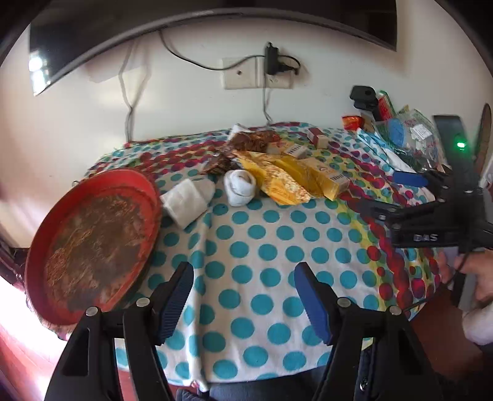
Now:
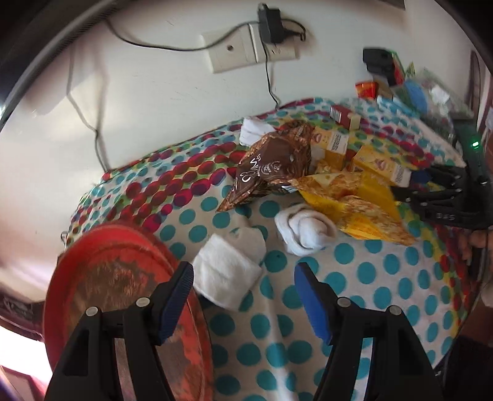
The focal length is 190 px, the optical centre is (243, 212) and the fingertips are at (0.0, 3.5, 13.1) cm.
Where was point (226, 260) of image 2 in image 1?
[186, 188]
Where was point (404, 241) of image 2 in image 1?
[304, 199]
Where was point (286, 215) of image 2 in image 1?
[229, 173]
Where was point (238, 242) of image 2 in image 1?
[196, 182]
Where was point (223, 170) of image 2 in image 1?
[210, 155]
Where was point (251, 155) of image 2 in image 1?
[226, 144]
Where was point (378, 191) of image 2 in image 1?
[292, 166]
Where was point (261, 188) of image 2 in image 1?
[225, 164]
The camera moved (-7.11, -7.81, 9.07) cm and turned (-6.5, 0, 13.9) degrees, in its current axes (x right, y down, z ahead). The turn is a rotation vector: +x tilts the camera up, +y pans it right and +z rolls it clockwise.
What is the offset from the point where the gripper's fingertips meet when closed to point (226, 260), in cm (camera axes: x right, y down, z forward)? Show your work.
Same point in image 1: (186, 188)
Lens distortion: small
Corrected for the turn = (186, 188) rotated by (6.5, 0, -13.9) degrees = (178, 181)
Disparity in y = 181 - 260 = -79 px
Pixels from centre = 181 - 212 = -31 px
Depth = (focal length · move down - pixels from centre · move ahead) / disparity = (190 · (-7.81) - (-31) · 9.07) / (-79) = (-1483.9 - (-281.17)) / (-79) = -1202.73 / (-79) = 15.2 cm
Right of the camera = (x - centre x) · depth / focal length = (226 - 243) · 15.2 / 190 = -1.4 cm
Down from the camera = (y - centre y) · depth / focal length = (260 - 212) · 15.2 / 190 = 3.8 cm
Offset = (right, down, depth) - fingertips = (-1.4, 3.8, 15.2) - (0.0, 3.5, 13.1) = (-1.4, 0.3, 2.1) cm
Between the fingers? no
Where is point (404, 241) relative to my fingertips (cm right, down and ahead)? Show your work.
Same point in image 1: (304, 199)
Lens distortion: too large to triangulate
Depth by eye ≈ 11.2 cm
Right of the camera ≈ 13.2 cm
Down from the camera ≈ 2.4 cm
Offset = (right, down, depth) - fingertips = (13.2, 2.4, 11.2) - (0.0, 3.5, 13.1) = (13.2, -1.1, -1.9) cm
Between the fingers? no
